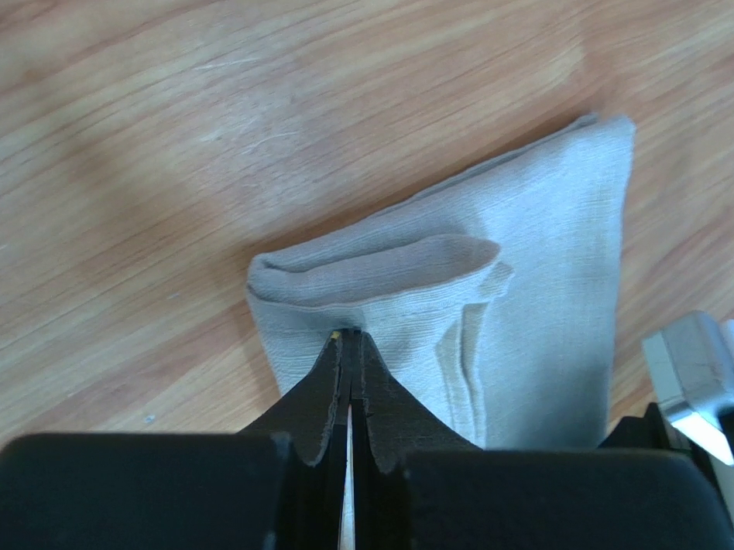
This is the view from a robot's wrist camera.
The napkin at [536, 287] has a depth from the camera of 21.4 centimeters.
In the depth comparison of the spot at pixel [5, 33] and the spot at pixel [434, 360], the closer one is the spot at pixel [5, 33].
The depth of the spot at pixel [121, 104] is 12.4 centimeters.
Measured in 3D, the distance from the spot at pixel [434, 360] to the napkin at [536, 287] is 5.9 centimeters.
